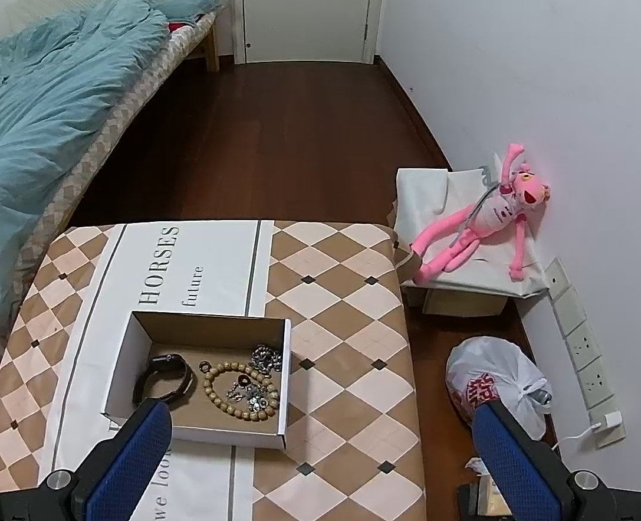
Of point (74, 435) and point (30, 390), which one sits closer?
point (74, 435)

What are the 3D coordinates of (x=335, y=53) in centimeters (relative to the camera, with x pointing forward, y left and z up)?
(219.9, -10.2, 142.2)

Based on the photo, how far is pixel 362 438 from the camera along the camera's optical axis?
348 millimetres

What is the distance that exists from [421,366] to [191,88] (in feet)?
6.437

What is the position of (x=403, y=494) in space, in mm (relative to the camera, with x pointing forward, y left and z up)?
(307, -85, -235)

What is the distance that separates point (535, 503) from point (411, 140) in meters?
1.695

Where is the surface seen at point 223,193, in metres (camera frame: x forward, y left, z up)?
(1.269, 0.349, 0.247)

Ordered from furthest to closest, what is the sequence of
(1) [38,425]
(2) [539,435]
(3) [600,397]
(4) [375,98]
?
(4) [375,98]
(2) [539,435]
(3) [600,397]
(1) [38,425]

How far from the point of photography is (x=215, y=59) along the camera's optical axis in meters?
2.030

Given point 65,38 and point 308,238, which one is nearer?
point 308,238

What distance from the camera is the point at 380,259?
510 mm

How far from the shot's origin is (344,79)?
2.031 metres

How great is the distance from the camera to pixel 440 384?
0.833 m

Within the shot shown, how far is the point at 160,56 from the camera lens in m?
1.109

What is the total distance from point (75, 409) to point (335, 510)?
1.060ft

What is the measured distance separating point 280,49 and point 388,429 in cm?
243.2

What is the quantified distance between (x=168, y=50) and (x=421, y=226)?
1.170m

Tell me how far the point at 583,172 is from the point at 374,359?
0.627 m

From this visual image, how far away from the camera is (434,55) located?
4.373 ft

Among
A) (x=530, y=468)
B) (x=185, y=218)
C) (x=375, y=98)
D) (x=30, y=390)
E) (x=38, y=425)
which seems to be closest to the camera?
(x=530, y=468)

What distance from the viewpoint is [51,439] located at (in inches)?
12.09

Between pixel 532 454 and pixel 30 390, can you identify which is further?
pixel 30 390

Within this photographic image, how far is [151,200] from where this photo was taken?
123.2 cm
